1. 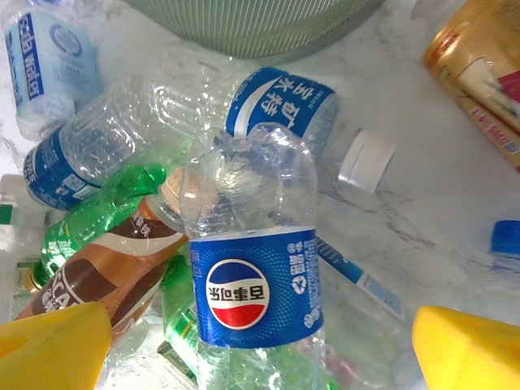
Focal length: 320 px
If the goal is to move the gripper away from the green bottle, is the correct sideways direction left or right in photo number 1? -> Right.
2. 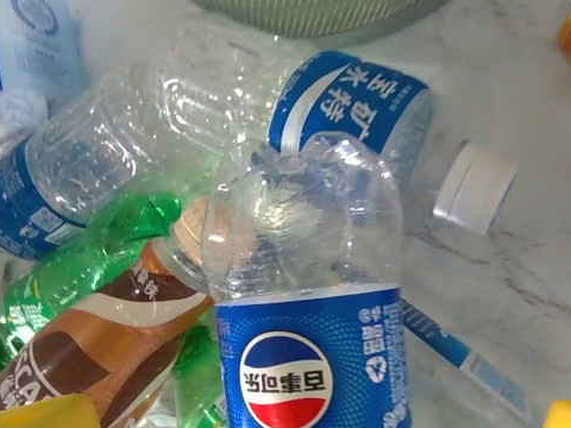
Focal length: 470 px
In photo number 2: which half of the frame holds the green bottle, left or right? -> Left.
